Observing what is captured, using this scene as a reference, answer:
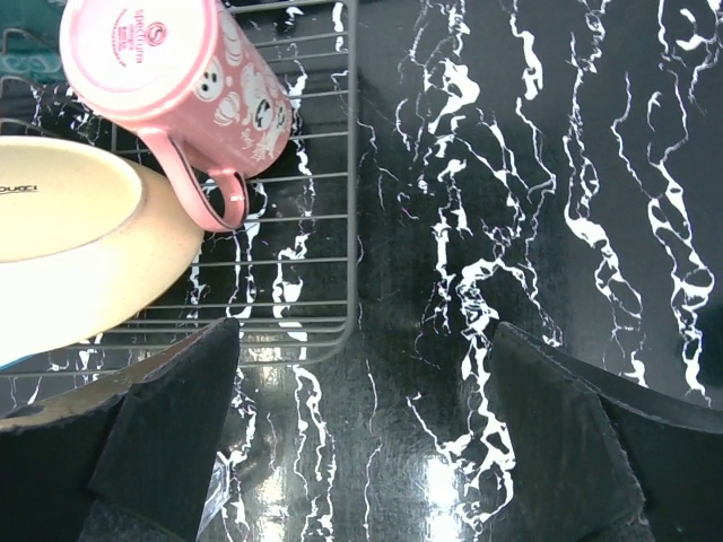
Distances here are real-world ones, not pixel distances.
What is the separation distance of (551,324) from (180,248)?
248mm

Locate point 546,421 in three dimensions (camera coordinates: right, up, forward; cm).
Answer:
(4.2, -3.4, 10.3)

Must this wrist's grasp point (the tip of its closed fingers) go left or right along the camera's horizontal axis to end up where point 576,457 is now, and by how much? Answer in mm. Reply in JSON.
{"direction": "right", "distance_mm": 45}

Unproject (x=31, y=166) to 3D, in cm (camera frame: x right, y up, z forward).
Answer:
(-20.5, 6.7, 26.8)

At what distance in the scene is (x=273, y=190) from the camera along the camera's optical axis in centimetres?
34.2

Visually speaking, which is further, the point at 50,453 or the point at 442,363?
the point at 442,363

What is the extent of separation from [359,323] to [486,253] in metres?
0.10

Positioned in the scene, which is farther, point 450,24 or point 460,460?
point 450,24

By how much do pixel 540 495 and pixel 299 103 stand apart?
1.044 feet

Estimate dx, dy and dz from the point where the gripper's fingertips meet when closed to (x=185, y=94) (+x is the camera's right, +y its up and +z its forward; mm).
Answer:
(-86, 107, 64)

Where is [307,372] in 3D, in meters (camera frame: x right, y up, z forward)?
(-0.043, -0.071, 0.326)

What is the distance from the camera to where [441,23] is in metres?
0.34

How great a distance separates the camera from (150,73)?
0.21 metres

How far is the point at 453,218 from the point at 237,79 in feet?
0.56

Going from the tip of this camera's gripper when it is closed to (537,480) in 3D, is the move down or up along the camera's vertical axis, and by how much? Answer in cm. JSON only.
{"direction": "down", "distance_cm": 3.2}

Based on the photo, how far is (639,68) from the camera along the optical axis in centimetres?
31.1

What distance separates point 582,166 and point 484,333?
0.14 meters

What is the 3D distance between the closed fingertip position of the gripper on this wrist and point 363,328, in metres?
0.17

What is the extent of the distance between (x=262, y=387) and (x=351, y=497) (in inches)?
3.99

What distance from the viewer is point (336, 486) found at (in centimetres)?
31.5

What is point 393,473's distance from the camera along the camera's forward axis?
31.0 cm

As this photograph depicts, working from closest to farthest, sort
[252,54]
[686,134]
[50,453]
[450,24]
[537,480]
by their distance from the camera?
[50,453] → [537,480] → [252,54] → [686,134] → [450,24]

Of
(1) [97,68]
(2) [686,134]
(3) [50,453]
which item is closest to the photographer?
(3) [50,453]

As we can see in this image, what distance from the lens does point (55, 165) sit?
0.27m

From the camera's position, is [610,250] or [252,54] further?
[610,250]

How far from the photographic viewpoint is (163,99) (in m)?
0.21

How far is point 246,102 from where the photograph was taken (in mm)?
250
